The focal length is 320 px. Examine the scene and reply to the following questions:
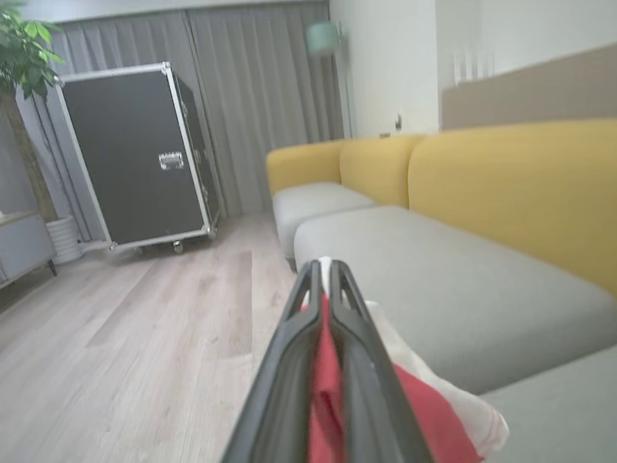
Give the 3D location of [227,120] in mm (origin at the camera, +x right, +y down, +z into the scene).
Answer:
(-809, -1110, 3236)

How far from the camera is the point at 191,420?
2.903ft

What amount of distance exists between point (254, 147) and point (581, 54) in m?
2.801

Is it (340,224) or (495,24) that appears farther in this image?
(495,24)

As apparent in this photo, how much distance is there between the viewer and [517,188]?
898mm

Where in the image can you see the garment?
(426, 411)

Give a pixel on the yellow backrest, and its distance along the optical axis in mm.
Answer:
[555,206], 778 mm

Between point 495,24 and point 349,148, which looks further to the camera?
point 349,148

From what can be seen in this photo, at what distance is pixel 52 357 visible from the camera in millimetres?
1295

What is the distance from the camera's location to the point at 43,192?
249.2 centimetres

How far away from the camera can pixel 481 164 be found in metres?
1.047

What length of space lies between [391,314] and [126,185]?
2165 mm

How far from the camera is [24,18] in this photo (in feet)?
7.433

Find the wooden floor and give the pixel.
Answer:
(136, 334)

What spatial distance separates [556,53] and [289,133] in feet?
8.055

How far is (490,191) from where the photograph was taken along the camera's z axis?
1.012 m

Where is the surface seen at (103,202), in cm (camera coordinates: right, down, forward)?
(-139.9, -19.8, 219.6)

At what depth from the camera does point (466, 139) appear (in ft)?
3.839

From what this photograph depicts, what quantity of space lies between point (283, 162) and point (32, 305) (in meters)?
1.914
